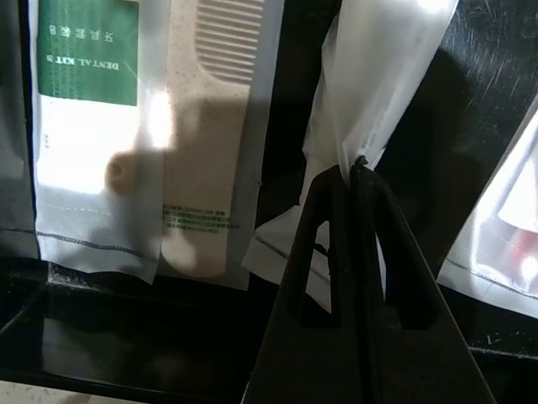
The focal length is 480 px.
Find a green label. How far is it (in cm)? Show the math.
Location: (88, 25)
Endpoints: (37, 44), (137, 48)
Size in the image = sqrt((137 - 37)^2 + (48 - 44)^2) = 100 px
Actual size ≈ 2.6 cm
Distance = focal length * actual size / size in the image = 480 * 2.6 / 100 = 12.5 cm
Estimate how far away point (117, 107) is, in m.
0.14
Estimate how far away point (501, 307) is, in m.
0.15
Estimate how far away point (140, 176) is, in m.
0.14
